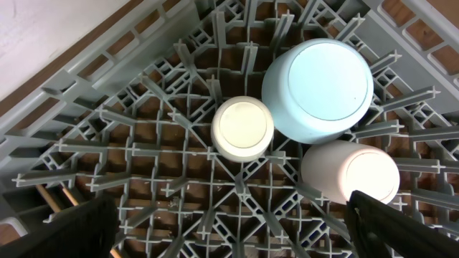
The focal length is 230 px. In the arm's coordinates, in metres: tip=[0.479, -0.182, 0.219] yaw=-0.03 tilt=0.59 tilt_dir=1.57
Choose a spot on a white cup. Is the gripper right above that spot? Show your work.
White cup: pixel (346, 167)
Going straight down, the gripper lands at: (231, 180)
Error right in the image ~ 0.110 m
Error up in the image ~ 0.018 m
Image right, in the arm's axes = (cos(yaw), sin(yaw)) = (cos(-0.03), sin(-0.03)) = (1.000, -0.030)
Image up, in the arm's axes = (-sin(yaw), cos(yaw)) = (0.030, 1.000)
Move = error right * image right + error up * image up = 0.110 * (1.000, -0.030) + 0.018 * (0.030, 1.000) = (0.111, 0.015) m
Goal = tip + move = (0.479, -0.182) + (0.111, 0.015) = (0.590, -0.167) m
Length of the move = sqrt(0.111**2 + 0.015**2) = 0.112 m
Lined up (within 0.02 m)? 0.112 >= 0.02, so no
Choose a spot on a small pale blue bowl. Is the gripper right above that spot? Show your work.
Small pale blue bowl: pixel (318, 79)
Going straight down, the gripper lands at: (231, 180)
Error right in the image ~ 0.087 m
Error up in the image ~ 0.105 m
Image right, in the arm's axes = (cos(yaw), sin(yaw)) = (cos(-0.03), sin(-0.03)) = (1.000, -0.030)
Image up, in the arm's axes = (-sin(yaw), cos(yaw)) = (0.030, 1.000)
Move = error right * image right + error up * image up = 0.087 * (1.000, -0.030) + 0.105 * (0.030, 1.000) = (0.090, 0.102) m
Goal = tip + move = (0.479, -0.182) + (0.090, 0.102) = (0.569, -0.080) m
Length of the move = sqrt(0.090**2 + 0.102**2) = 0.136 m
Lined up (within 0.02 m)? 0.136 >= 0.02, so no
